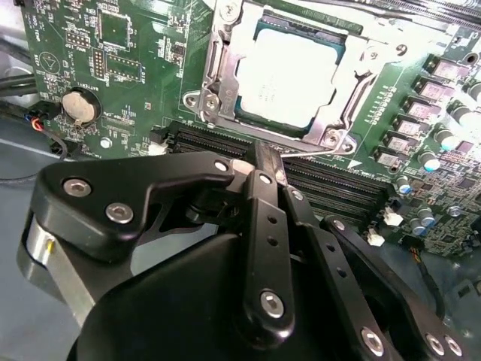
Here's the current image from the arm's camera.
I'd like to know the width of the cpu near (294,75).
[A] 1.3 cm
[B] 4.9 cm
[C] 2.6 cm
[B] 4.9 cm
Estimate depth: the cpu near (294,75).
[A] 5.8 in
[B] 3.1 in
[A] 5.8 in
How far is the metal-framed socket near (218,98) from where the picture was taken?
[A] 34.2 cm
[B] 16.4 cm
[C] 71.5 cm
[B] 16.4 cm
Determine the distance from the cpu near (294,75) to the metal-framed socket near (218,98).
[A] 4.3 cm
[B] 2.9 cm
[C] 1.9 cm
[A] 4.3 cm
